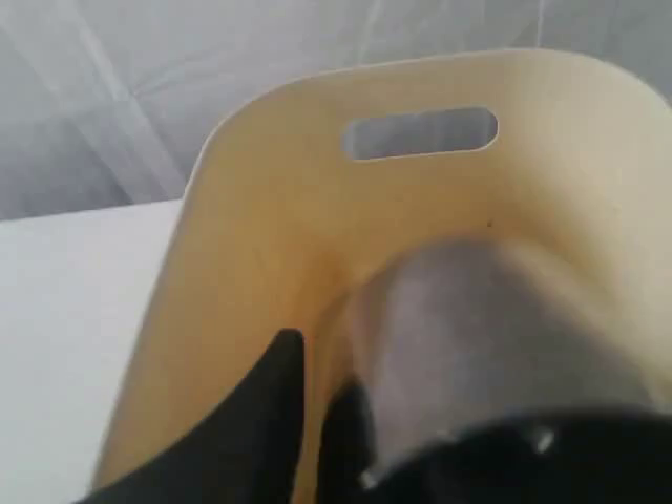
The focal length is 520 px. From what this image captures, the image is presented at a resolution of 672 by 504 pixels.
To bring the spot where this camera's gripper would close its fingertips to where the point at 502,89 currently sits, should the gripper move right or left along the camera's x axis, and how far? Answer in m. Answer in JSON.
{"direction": "right", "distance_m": 0.077}

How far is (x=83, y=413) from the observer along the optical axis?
311mm

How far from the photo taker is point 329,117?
25.7 centimetres

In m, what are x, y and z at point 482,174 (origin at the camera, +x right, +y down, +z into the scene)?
(0.080, -0.029, 0.280)

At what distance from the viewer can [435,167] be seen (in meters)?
0.283

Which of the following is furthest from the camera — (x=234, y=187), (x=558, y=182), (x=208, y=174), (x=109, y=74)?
(x=109, y=74)

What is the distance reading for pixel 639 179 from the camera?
0.211 meters

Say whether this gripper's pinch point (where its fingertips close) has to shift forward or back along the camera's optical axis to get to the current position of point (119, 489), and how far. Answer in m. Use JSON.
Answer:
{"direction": "back", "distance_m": 0.057}

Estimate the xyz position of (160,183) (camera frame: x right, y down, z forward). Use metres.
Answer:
(-0.165, -0.043, 0.491)

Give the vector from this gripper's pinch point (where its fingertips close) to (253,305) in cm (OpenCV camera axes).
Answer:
(-3.9, 0.4, 12.0)

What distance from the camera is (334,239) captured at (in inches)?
12.49

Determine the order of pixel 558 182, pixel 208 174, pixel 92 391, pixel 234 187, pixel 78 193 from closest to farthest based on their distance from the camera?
pixel 208 174 → pixel 234 187 → pixel 558 182 → pixel 92 391 → pixel 78 193

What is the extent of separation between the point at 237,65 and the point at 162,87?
0.215ft

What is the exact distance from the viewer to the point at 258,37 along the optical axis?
0.381 metres

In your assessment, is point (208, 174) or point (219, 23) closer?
point (208, 174)

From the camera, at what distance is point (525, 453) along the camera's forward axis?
0.070 meters

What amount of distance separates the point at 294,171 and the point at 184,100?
0.653ft

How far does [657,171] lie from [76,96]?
40.4 centimetres

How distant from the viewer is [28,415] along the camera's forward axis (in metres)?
0.315

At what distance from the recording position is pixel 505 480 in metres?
0.067

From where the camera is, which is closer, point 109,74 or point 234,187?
point 234,187

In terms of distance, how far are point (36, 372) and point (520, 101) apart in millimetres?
329

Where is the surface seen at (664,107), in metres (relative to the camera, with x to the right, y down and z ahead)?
(0.125, -0.046, 0.198)

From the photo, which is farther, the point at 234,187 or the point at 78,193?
the point at 78,193

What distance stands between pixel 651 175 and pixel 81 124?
417 millimetres

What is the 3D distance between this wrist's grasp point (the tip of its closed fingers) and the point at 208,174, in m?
0.116
